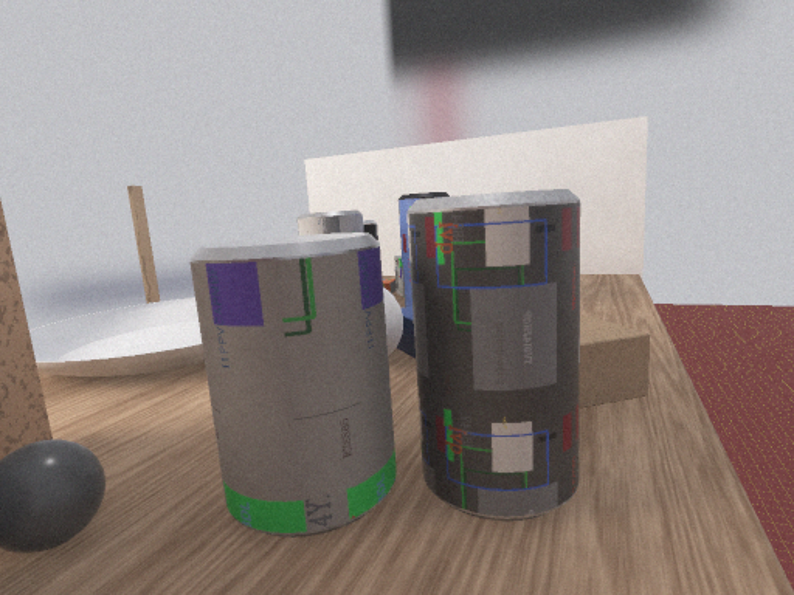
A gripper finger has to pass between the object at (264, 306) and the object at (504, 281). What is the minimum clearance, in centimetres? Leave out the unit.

1.2

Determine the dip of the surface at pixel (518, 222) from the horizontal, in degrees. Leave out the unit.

90

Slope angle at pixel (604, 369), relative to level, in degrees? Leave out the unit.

90

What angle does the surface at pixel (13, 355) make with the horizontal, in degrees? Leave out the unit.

90

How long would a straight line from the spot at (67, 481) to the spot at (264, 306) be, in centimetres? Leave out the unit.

10.1

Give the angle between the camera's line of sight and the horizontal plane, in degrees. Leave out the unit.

10

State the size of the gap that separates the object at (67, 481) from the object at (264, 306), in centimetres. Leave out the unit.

4.4

